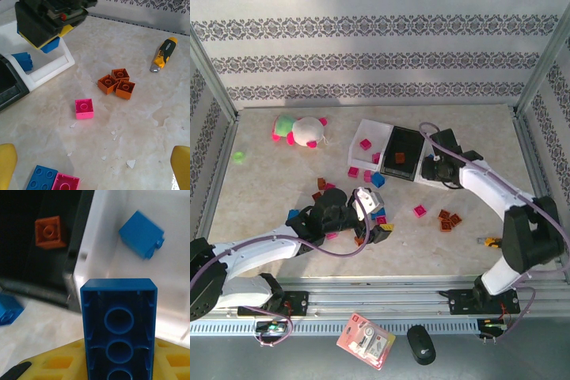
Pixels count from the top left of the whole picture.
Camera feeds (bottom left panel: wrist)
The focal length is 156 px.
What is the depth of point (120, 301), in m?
0.077
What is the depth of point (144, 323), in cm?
8.0
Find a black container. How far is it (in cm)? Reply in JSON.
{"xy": [23, 269], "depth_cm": 21.4}
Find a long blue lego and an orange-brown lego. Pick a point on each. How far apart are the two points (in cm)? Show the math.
Long blue lego: at (118, 320), depth ~ 8.2 cm
Orange-brown lego: at (50, 231), depth ~ 19.7 cm
Difference across the image ~ 12.3 cm
Depth difference = 19.7 - 8.2 = 11.5 cm
Distance = sqrt(difference across the image**2 + depth difference**2) = sqrt(12.3**2 + 11.5**2) = 16.8 cm
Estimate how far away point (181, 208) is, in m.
0.189
